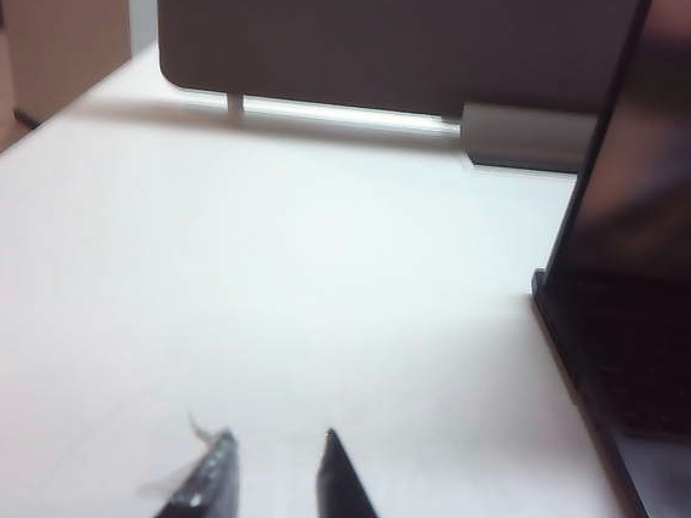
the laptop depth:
408 millimeters
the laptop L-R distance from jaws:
218 millimeters to the right
